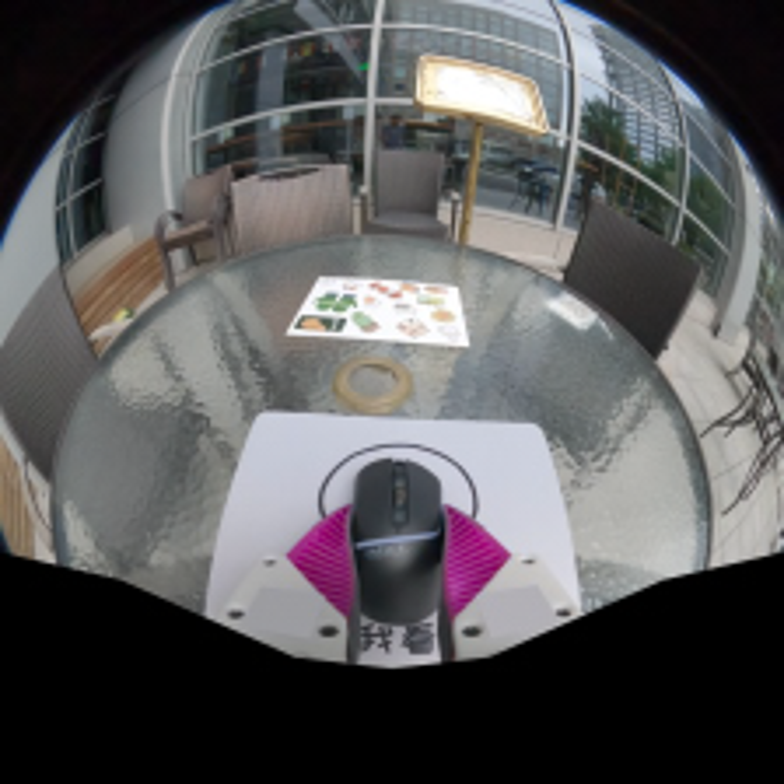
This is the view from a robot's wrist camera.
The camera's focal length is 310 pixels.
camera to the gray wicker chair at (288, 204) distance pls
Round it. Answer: approx. 1.01 m
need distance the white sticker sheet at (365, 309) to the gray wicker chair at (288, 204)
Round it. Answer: approx. 0.97 m
